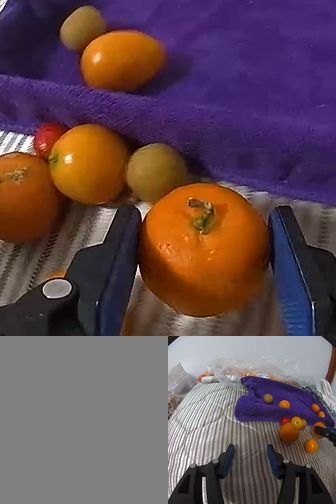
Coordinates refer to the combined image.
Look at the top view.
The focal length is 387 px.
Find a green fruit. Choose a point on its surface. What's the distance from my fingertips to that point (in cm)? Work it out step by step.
Where the fingertips would meet: pixel (208, 223), depth ≈ 12.9 cm
Green fruit: pixel (156, 171), depth ≈ 14.5 cm
Forward = object depth - fingertip depth = 14.5 - 12.9 = 1.6 cm
Right of the fingertips ≈ -1.9 cm
Down from the fingertips ≈ -1.6 cm
Straight-line distance = √(forward² + right² + down²) = √(1.6² + (-1.9)² + (-1.6)²) = 3.0 cm
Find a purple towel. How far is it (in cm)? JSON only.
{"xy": [297, 17], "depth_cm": 21.7}
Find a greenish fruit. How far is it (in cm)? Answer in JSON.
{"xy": [83, 25], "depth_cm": 21.1}
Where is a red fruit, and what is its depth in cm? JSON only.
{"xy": [47, 136], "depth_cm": 16.3}
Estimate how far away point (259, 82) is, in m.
0.188
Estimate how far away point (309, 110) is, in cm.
17.2
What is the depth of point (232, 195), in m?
0.110
